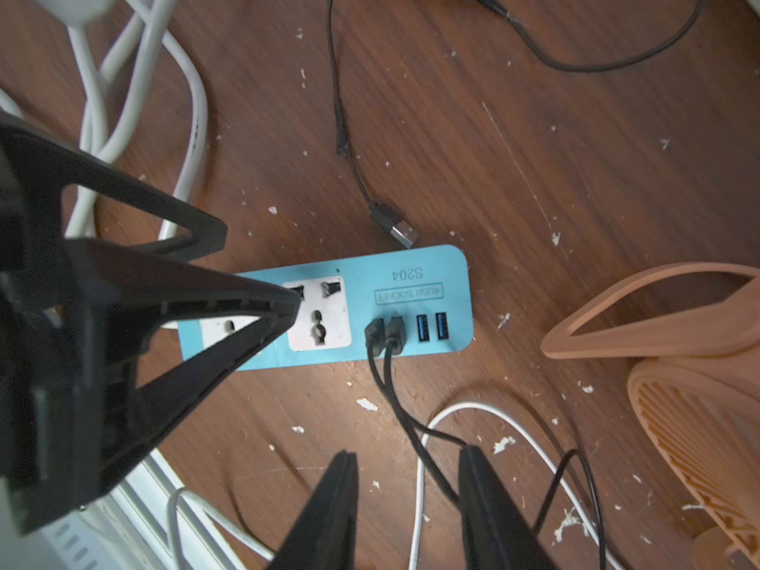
Which of the teal power strip or the beige fan survives longer if the picture is cropped upward from its bottom?

the teal power strip

If the beige fan tows the teal power strip behind it, which way is the pair heading in the image, right or left?

right

As the camera sees it, on which side, right or left, is the beige fan free to be touched without a sideways swipe also catching the black USB plug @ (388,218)?

right

